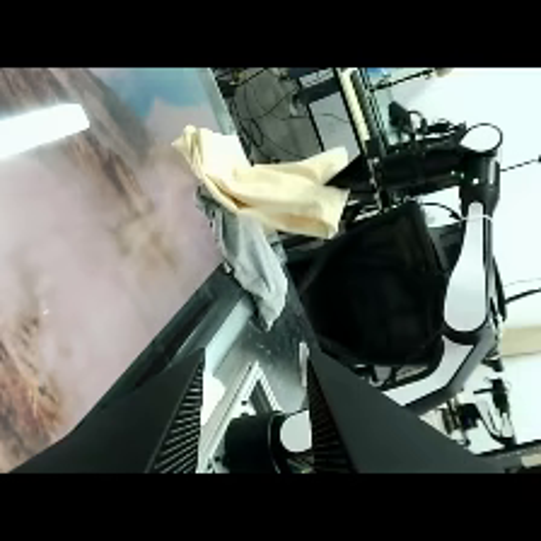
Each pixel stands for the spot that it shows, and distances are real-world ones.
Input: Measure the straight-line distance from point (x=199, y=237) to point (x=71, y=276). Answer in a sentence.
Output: Point (x=199, y=237) and point (x=71, y=276) sit about 0.327 meters from each other.
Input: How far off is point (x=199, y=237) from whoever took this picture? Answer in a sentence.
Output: Relative to the camera, point (x=199, y=237) sits at a depth of 0.932 meters.
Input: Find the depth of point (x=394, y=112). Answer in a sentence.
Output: Along the camera's viewing axis, point (x=394, y=112) is 3.173 meters out.
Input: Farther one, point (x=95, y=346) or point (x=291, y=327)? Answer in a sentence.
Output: As for point (x=95, y=346) and point (x=291, y=327), the farther away is point (x=291, y=327).
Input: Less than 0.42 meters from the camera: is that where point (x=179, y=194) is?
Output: No
